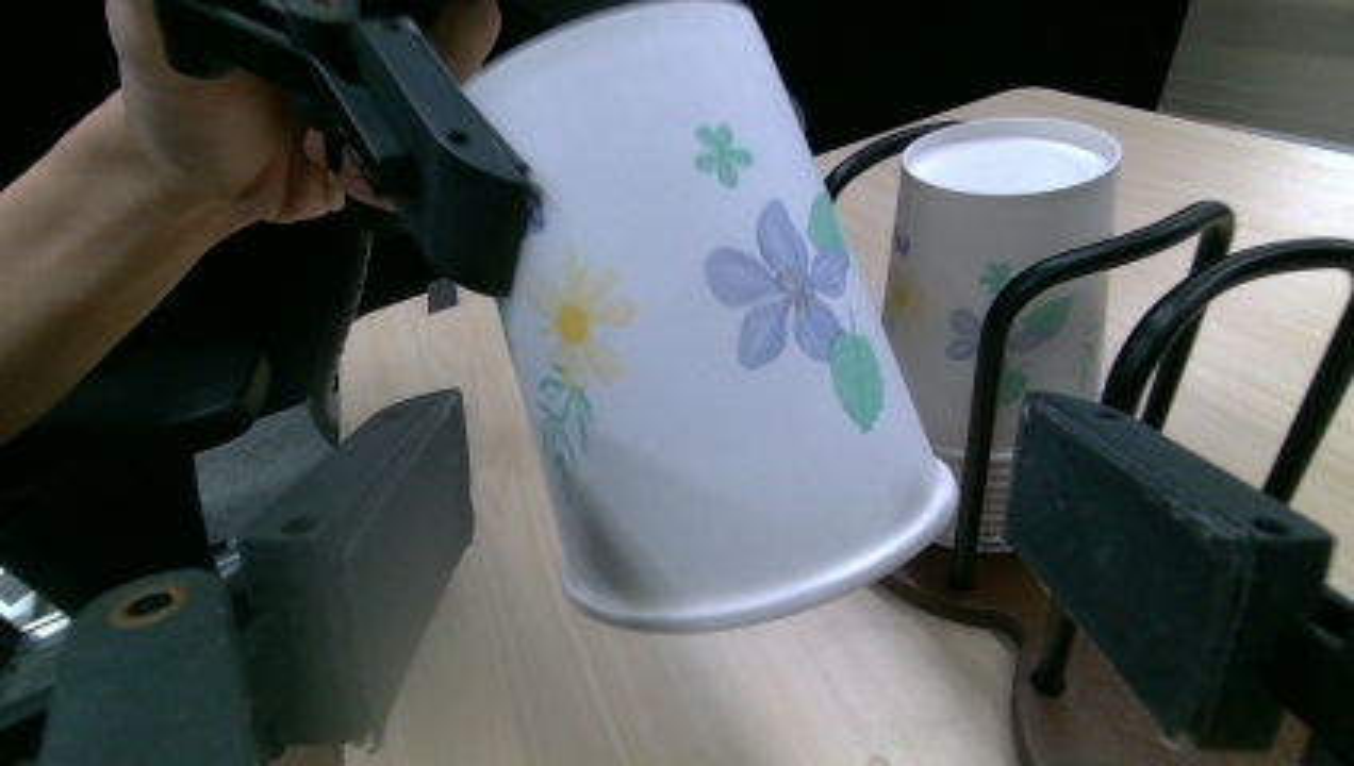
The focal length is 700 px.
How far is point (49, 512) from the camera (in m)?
0.33
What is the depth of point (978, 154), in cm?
19.0
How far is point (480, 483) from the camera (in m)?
0.32
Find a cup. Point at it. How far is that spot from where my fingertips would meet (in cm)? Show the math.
Where the fingertips would meet: at (730, 422), depth ≈ 11.2 cm
Cup: at (748, 483), depth ≈ 10.0 cm
Forward = object depth - fingertip depth = 10.0 - 11.2 = -1.2 cm
Right of the fingertips ≈ 0.2 cm
Down from the fingertips ≈ 0.8 cm
Straight-line distance = sqrt(forward^2 + right^2 + down^2) = sqrt((-1.2)^2 + 0.2^2 + 0.8^2) = 1.5 cm
